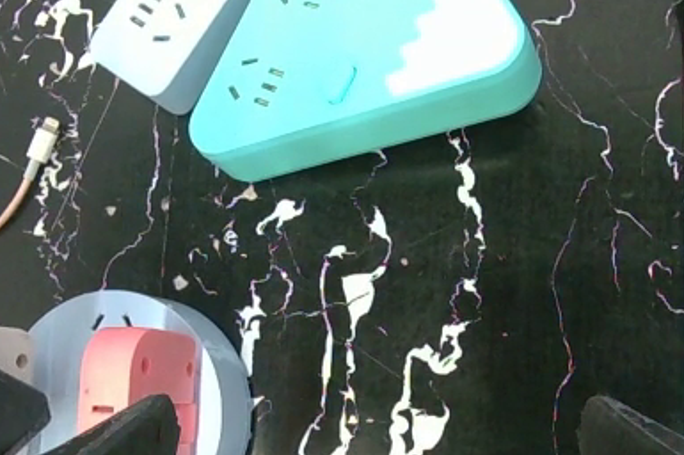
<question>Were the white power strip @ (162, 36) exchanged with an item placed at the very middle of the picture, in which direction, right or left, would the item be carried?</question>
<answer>left</answer>
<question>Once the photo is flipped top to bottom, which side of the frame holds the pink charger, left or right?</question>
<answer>left</answer>
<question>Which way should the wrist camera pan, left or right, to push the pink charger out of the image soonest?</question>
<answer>right</answer>
